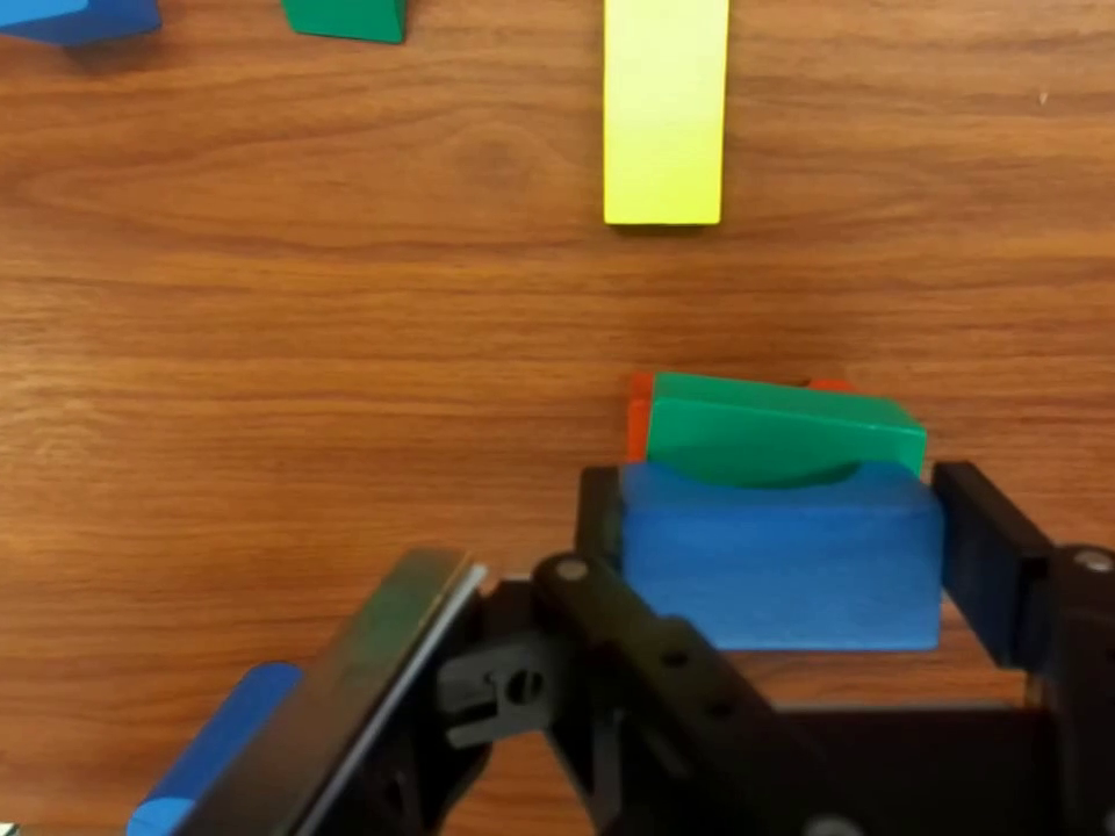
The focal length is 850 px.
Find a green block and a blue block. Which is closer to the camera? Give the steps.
Green block: pixel (757, 435), depth ~ 17.8 cm
Blue block: pixel (781, 569), depth ~ 15.8 cm
Compare the depths: 15.8 < 17.8
Answer: blue block
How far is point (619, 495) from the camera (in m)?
0.147
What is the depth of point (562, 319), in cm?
24.5
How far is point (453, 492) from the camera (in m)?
0.262
